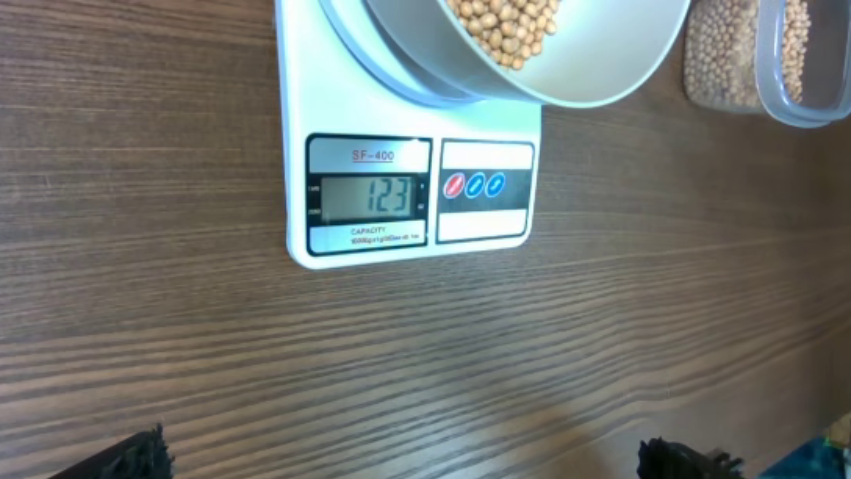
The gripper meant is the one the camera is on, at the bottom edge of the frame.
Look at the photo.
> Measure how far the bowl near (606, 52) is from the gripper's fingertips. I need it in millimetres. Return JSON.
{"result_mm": 217}
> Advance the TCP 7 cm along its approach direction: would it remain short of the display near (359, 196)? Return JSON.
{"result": true}
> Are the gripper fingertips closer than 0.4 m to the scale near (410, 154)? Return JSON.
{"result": true}
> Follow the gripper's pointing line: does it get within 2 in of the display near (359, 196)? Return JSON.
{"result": true}
